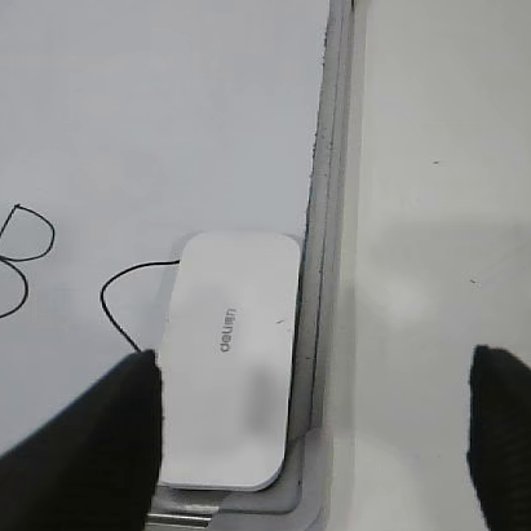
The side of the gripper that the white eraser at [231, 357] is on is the left.
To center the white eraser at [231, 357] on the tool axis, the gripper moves 3.5 cm left and 8.7 cm down.
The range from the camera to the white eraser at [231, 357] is 28.9 cm.
